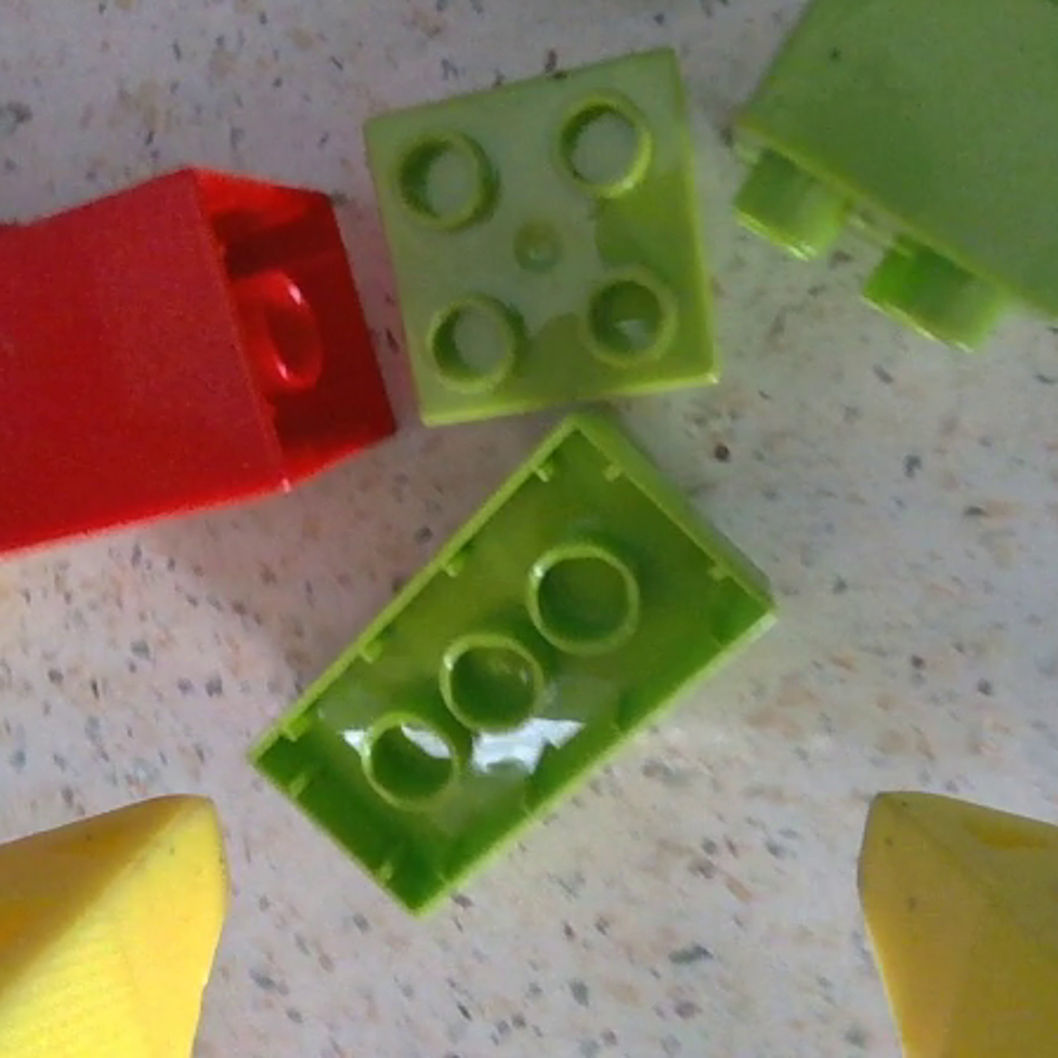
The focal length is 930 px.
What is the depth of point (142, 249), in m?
0.088
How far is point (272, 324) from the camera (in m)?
0.095
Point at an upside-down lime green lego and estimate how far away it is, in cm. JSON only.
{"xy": [520, 657], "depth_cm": 11.2}
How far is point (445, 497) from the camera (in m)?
0.121
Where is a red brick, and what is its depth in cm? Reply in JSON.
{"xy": [126, 362], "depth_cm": 9.0}
